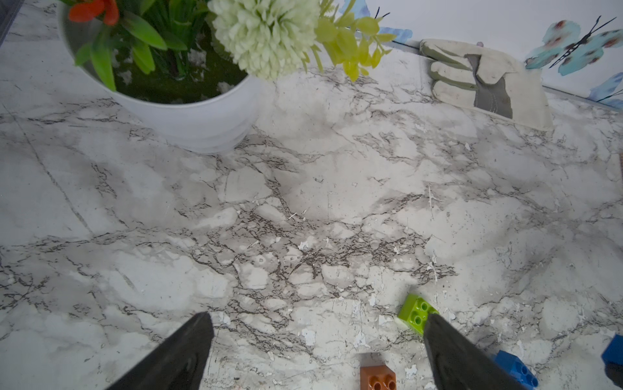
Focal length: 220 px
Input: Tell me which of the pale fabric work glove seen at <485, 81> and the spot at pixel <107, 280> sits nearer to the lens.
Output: the spot at pixel <107, 280>
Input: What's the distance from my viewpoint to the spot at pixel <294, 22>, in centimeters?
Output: 12.0 centimeters
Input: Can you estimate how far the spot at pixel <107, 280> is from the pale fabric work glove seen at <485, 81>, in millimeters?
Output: 566 millimeters
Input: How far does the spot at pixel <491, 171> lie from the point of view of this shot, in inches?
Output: 13.2 inches
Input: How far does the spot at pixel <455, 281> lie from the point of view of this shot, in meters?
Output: 0.281 meters
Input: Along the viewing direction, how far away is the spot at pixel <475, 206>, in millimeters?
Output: 314 millimeters
